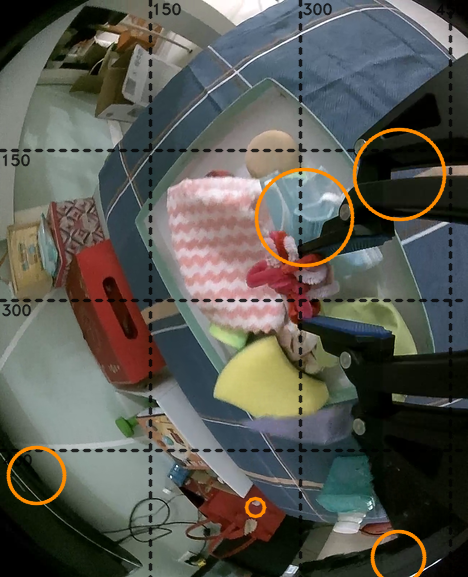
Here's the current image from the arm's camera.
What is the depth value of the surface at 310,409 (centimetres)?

about 19.2 cm

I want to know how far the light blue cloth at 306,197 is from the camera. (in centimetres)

about 12.7 cm

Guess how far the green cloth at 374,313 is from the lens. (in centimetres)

about 16.9 cm

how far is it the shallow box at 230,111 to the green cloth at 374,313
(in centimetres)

about 22.8 cm

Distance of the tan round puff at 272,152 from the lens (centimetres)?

about 16.5 cm

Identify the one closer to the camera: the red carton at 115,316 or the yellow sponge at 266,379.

the yellow sponge

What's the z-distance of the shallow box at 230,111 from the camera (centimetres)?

about 15.9 cm

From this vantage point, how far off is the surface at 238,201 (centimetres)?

about 15.1 cm

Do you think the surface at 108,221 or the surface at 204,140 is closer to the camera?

the surface at 204,140

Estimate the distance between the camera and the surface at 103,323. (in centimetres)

about 42.0 cm

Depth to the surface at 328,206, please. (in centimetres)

about 12.3 cm

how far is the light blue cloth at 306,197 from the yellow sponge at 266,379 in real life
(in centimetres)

about 14.8 cm

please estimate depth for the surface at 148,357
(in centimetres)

about 45.8 cm

